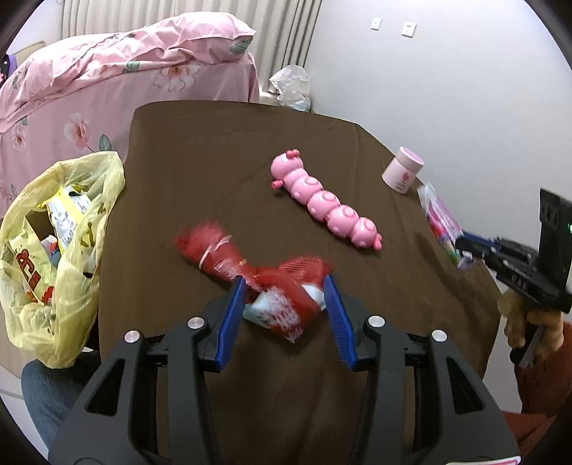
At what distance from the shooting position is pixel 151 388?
0.052 m

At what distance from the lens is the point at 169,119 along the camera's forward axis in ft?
0.962

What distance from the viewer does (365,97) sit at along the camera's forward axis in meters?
1.093

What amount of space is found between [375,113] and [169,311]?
1.311 meters

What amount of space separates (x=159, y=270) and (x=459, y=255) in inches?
11.57

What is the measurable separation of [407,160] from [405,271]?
19.0 cm

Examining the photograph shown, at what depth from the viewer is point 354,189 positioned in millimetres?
290

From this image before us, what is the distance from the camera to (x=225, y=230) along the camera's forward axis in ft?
0.593

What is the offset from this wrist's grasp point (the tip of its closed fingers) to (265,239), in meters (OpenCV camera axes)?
(-0.015, -0.025, 0.057)

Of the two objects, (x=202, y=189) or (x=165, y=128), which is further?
(x=165, y=128)

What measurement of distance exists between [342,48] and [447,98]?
40.59 inches

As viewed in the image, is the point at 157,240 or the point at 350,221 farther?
the point at 350,221

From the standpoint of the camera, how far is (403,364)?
5.0 centimetres

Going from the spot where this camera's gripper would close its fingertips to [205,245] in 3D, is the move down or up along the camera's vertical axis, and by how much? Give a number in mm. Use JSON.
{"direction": "up", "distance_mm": 23}

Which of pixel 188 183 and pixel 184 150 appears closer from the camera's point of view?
pixel 188 183

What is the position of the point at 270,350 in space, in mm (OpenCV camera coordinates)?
(-8, 80, 128)

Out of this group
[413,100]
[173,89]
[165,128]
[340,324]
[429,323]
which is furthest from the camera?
[413,100]

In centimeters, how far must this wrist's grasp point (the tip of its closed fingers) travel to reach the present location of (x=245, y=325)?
3.9

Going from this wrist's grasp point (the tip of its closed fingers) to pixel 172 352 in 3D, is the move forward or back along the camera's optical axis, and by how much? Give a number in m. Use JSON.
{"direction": "back", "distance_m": 0.074}

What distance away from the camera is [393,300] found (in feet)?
0.591

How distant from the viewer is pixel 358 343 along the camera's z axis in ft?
0.217

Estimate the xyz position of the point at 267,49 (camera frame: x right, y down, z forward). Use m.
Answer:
(-0.155, -1.750, 1.631)

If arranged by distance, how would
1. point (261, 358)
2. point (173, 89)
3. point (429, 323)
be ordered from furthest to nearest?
point (173, 89) → point (429, 323) → point (261, 358)

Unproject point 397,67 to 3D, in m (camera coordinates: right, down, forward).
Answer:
(0.584, -0.826, 0.789)

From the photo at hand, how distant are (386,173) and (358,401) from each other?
0.337m

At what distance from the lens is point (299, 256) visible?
18.5 centimetres

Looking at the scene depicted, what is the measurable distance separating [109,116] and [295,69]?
5.579ft
